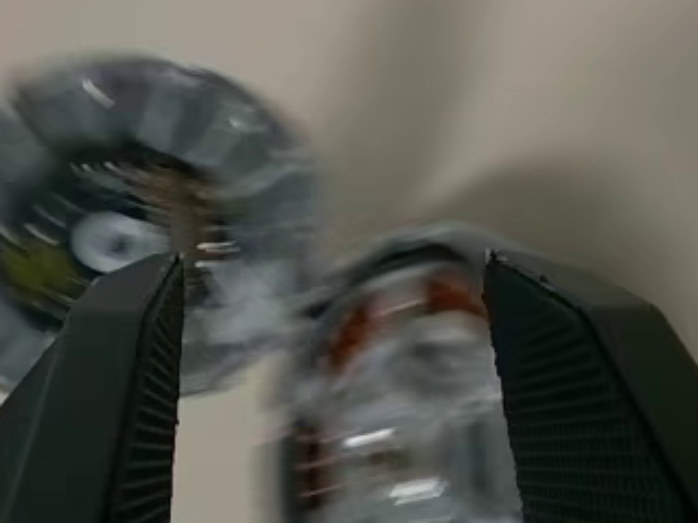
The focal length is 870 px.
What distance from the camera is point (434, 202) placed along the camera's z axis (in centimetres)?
19.8

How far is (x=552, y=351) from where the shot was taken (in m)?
0.088

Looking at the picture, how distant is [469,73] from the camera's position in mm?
199

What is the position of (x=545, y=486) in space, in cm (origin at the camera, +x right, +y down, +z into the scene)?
(1.9, 2.2, 9.0)

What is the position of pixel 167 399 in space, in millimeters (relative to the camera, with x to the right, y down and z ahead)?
(-17, 13, 82)

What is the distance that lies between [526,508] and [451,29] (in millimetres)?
137

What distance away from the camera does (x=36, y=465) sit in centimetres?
6.3

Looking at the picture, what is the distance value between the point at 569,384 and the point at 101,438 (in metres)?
0.043

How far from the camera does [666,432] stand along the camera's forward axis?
72mm

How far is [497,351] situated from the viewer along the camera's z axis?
10.5cm

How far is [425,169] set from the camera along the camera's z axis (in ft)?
0.664

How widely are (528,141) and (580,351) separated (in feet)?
0.359

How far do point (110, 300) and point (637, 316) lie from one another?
0.160ft

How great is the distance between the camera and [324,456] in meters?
0.187

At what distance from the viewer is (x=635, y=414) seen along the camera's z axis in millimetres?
73

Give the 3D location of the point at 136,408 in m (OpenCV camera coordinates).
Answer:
(-0.017, 0.012, 0.070)
